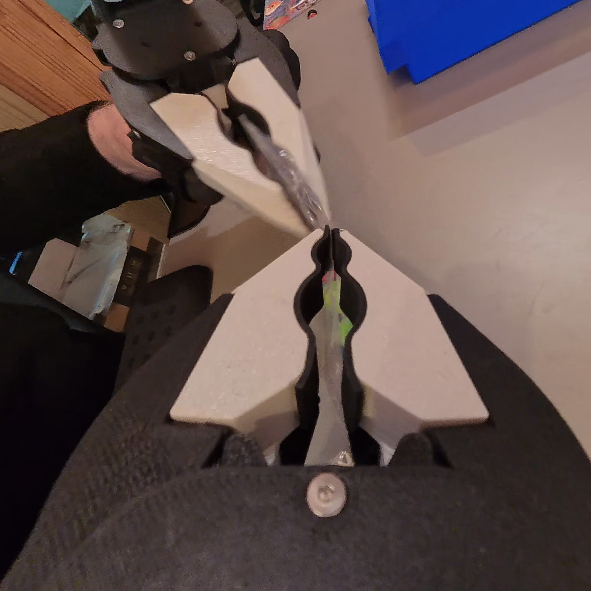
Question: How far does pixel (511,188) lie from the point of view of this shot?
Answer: 8.2 in.

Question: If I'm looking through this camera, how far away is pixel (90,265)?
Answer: 93.4 in.

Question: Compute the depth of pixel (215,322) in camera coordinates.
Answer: 3.5 in.

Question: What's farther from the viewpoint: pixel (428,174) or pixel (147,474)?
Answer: Pixel (428,174).

